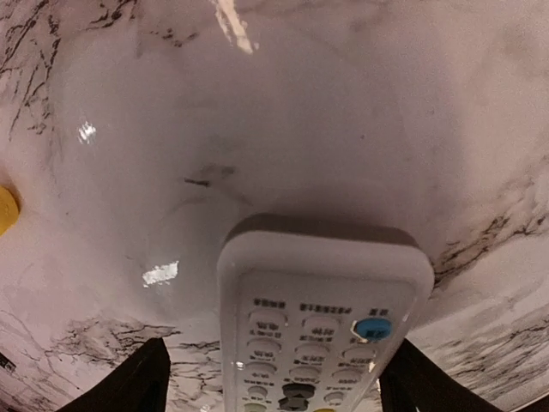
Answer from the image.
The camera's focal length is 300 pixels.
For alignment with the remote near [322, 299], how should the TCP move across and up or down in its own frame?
Right by 0.4 inches; up by 1.7 inches.
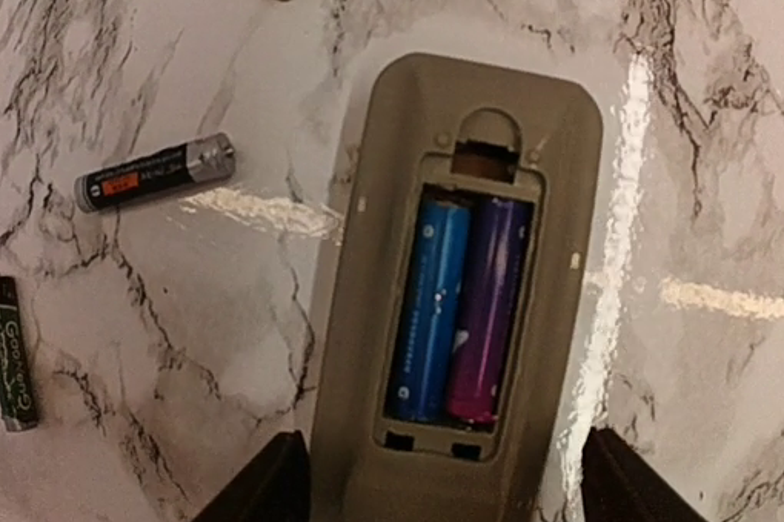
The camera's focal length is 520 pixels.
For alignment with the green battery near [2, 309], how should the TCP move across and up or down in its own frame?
Left by 4.6 inches; up by 0.6 inches.
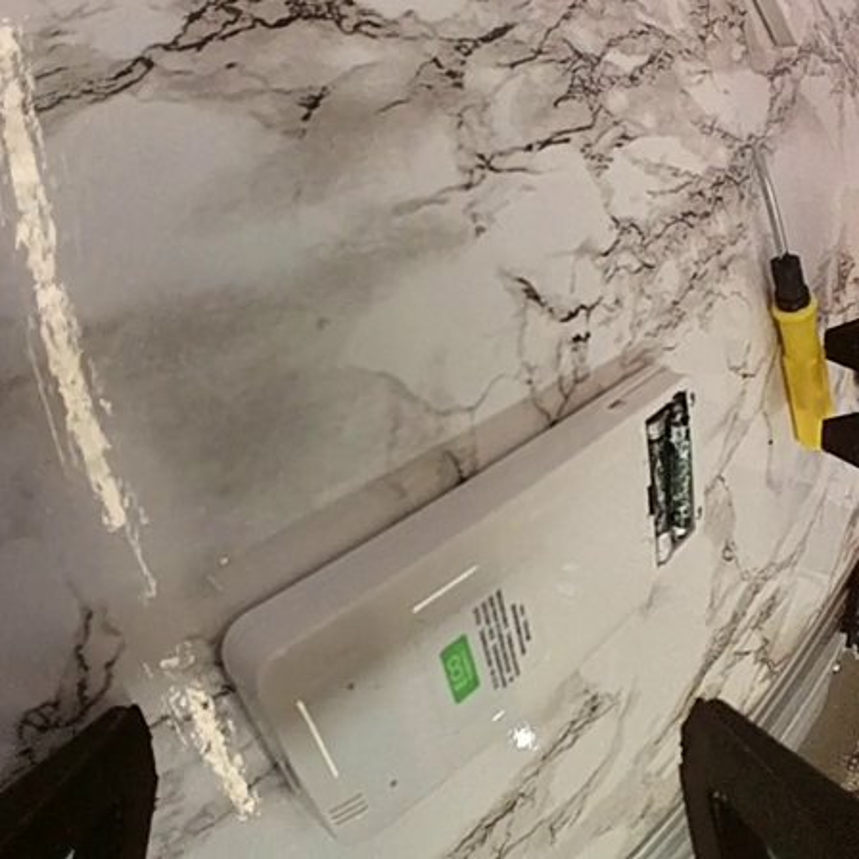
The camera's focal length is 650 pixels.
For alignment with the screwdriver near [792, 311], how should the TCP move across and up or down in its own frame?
Right by 5.6 inches; up by 1.3 inches.
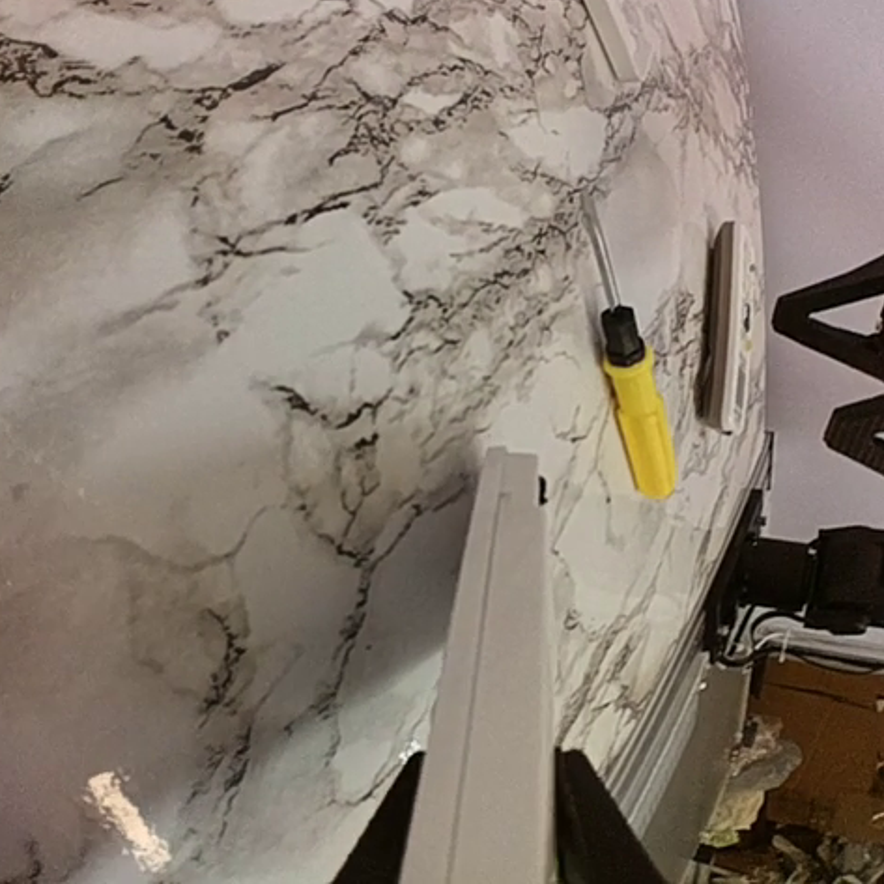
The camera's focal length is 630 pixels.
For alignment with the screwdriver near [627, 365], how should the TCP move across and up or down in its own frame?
Right by 1.8 inches; up by 0.9 inches.
